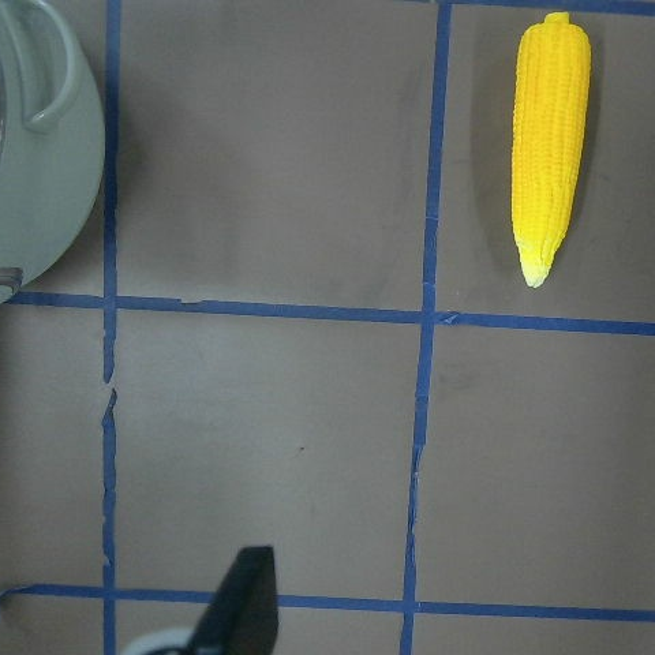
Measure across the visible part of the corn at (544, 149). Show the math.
Actual span ≈ 4.9 cm
Edges: (512, 147), (583, 152)
Apparent span = sqrt((583 - 512)^2 + (152 - 147)^2) = 71 px
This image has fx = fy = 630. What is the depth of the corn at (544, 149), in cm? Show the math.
Distance = focal length * actual span / apparent span = 630 * 4.9 / 71 = 43.5 cm
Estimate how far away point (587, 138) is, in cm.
47.8
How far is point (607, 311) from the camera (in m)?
0.493
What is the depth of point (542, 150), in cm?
43.5
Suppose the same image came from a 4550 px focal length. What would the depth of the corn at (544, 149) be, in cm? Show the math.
Distance = focal length * actual span / apparent span = 4550 * 4.9 / 71 = 314.0 cm
